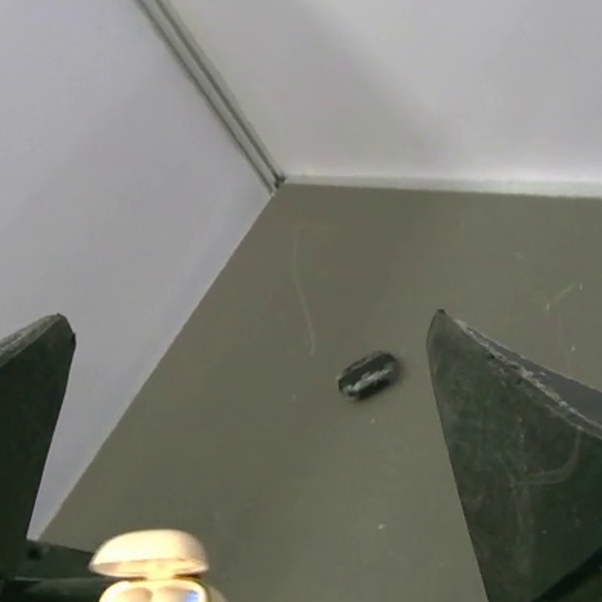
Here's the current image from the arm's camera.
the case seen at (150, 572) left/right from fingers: Left 1.8 inches
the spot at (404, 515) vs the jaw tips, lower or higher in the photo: Lower
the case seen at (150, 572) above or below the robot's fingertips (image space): Below
